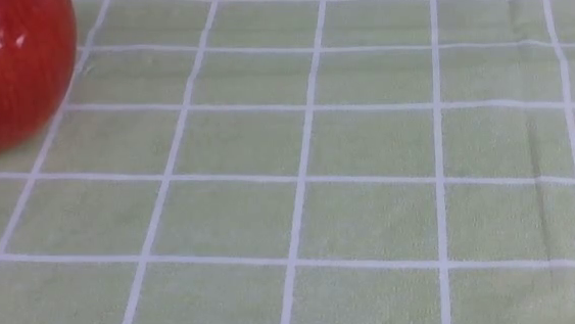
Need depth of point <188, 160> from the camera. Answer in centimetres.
I'd say 33.2 cm.
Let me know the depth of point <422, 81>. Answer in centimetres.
I'd estimate 35.6 cm.
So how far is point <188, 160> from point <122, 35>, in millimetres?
approx 89 mm
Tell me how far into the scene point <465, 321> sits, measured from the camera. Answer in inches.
10.6 in from the camera.
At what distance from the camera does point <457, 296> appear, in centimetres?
Depth: 27.6 cm.
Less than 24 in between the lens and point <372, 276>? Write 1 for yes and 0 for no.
1
